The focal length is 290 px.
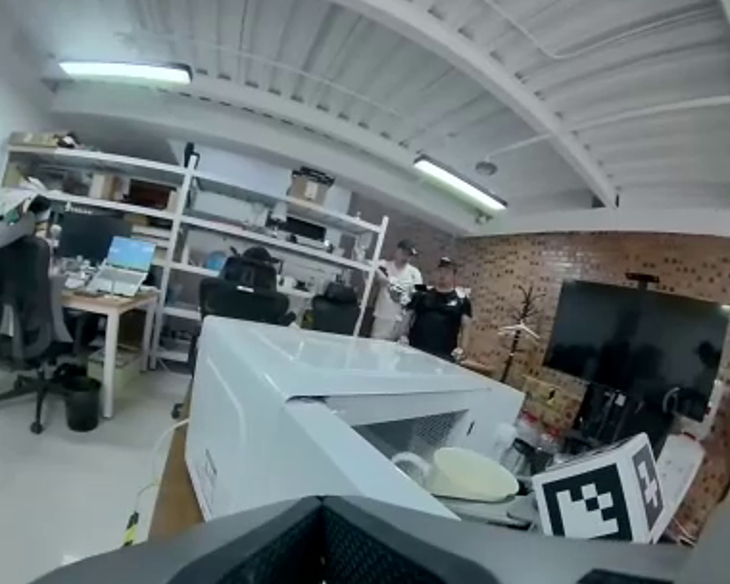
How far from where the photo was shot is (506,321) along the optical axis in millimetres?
3466

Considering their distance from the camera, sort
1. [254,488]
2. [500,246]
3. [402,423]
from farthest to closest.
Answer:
[500,246], [402,423], [254,488]

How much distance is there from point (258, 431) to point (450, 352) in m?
2.70

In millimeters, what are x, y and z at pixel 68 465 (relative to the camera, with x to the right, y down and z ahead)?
(-1388, 763, 774)

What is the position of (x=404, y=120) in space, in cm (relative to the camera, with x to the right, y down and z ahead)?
(42.4, -174.7, 283.8)

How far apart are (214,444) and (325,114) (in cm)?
337.7

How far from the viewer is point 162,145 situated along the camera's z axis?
3.05 m

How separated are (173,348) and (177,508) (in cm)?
258.7

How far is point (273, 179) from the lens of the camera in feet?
13.73

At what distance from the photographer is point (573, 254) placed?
2.94m

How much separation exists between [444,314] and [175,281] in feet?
9.06

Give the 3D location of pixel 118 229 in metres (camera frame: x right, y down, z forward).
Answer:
(-1.847, -0.562, 1.771)

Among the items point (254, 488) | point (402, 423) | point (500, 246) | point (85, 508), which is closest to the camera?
point (254, 488)

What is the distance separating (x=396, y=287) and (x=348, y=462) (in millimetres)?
3019

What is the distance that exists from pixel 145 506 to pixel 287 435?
1.36 metres

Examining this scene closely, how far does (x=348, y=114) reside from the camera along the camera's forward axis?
292.1 centimetres

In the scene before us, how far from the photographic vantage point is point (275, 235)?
2.94 m

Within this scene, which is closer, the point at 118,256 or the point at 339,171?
the point at 118,256

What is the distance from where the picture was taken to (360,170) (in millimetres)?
3615

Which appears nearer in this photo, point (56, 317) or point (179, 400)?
point (56, 317)

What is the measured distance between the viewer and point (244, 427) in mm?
201

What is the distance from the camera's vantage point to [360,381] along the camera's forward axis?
253 mm
